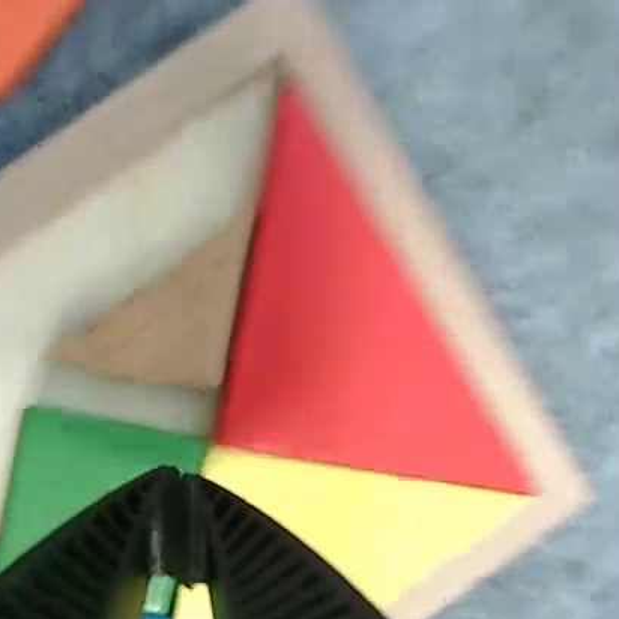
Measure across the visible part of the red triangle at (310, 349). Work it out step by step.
Physical size: about 4.4 cm
Endpoints: (220, 403), (412, 290)
Apparent size = sqrt((412 - 220)^2 + (403 - 290)^2) = 223 px
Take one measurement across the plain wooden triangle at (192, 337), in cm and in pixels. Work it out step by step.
Physical size: about 2.3 cm
Endpoints: (152, 282), (221, 377)
Apparent size = sqrt((221 - 152)^2 + (377 - 282)^2) = 117 px
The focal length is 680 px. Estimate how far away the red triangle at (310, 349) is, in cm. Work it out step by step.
Distance = focal length * physical size / apparent size = 680 * 4.4 / 223 = 13.4 cm
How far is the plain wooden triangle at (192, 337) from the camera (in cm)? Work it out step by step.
Distance = focal length * physical size / apparent size = 680 * 2.3 / 117 = 13.4 cm
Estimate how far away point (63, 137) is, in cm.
12.1
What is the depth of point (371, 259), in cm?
13.2
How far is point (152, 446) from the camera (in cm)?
13.1
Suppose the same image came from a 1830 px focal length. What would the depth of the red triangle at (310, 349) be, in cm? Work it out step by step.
Distance = focal length * physical size / apparent size = 1830 * 4.4 / 223 = 36.1 cm
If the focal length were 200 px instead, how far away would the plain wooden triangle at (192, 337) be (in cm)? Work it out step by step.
Distance = focal length * physical size / apparent size = 200 * 2.3 / 117 = 3.9 cm
